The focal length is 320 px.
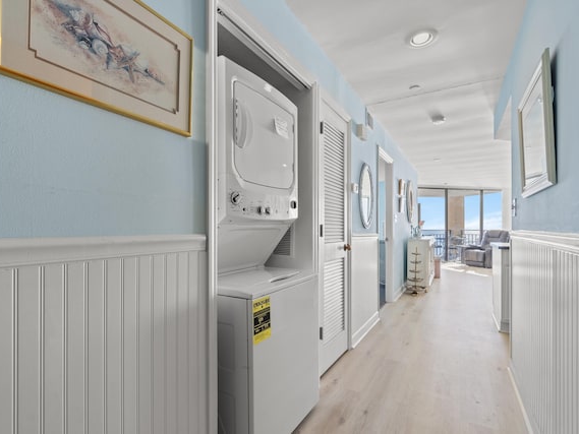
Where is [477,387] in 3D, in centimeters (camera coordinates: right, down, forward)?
(126, 115, 219)

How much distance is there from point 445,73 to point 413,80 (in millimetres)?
257

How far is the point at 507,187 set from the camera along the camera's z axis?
9330mm

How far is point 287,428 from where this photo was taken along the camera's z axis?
1594 mm

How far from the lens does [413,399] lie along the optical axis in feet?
6.64

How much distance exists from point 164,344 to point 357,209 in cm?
242

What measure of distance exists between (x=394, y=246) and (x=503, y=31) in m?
3.10

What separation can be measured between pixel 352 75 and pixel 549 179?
188 centimetres

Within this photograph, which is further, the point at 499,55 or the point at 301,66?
the point at 499,55

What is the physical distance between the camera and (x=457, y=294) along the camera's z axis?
5126 mm

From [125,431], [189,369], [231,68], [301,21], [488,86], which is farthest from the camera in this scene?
[488,86]

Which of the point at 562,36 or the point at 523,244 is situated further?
the point at 523,244

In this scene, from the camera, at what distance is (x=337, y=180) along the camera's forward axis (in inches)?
106

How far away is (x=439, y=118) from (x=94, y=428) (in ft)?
13.9

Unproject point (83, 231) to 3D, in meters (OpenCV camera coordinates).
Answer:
(-0.57, 0.04, 0.86)

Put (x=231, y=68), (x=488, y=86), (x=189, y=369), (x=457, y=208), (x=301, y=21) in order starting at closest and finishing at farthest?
1. (x=189, y=369)
2. (x=231, y=68)
3. (x=301, y=21)
4. (x=488, y=86)
5. (x=457, y=208)

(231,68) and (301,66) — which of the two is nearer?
(231,68)

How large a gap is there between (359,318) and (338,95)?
2.08 m

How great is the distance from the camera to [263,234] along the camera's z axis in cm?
183

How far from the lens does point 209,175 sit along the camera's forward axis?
1281 mm

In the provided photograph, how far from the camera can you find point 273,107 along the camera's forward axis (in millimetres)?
1704

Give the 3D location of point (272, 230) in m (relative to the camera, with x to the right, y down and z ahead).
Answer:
(-0.11, 0.08, 1.90)

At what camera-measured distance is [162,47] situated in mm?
1082
